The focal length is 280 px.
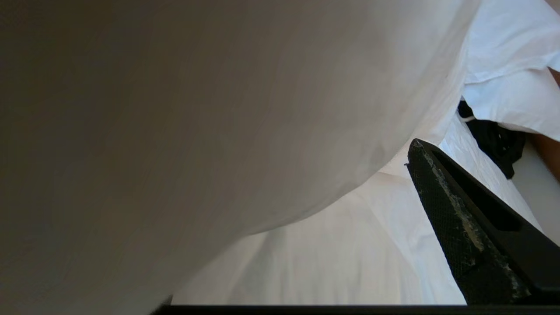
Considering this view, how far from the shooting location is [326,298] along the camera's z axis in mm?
202

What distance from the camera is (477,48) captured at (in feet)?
2.89

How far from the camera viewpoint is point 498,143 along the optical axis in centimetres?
85.2

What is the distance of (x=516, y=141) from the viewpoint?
865 millimetres

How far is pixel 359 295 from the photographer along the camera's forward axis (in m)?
0.22

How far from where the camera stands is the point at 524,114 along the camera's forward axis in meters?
0.80
